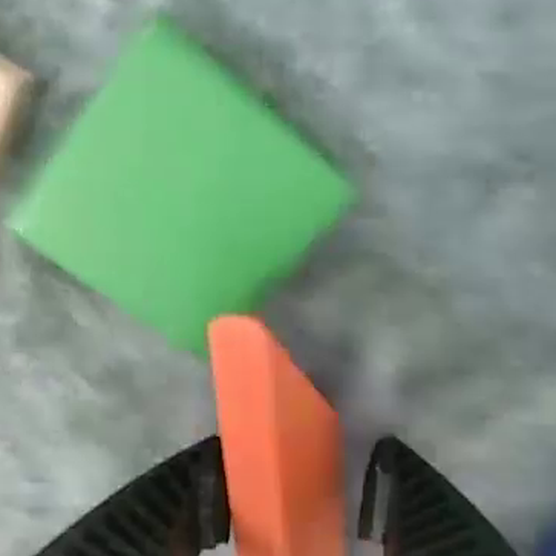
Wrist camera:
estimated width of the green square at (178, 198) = 3.4 centimeters
